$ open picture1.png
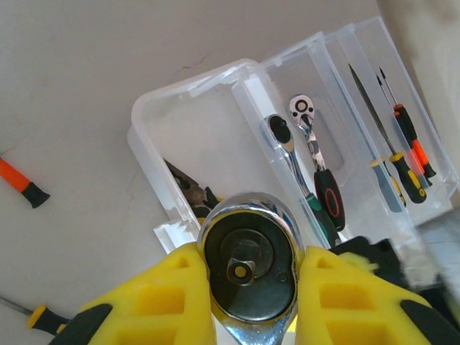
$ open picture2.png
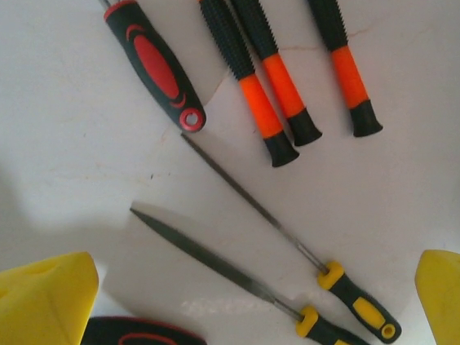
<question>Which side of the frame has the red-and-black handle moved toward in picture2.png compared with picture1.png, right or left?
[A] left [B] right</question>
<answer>A</answer>
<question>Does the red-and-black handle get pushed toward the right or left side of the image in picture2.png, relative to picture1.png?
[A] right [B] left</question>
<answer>B</answer>
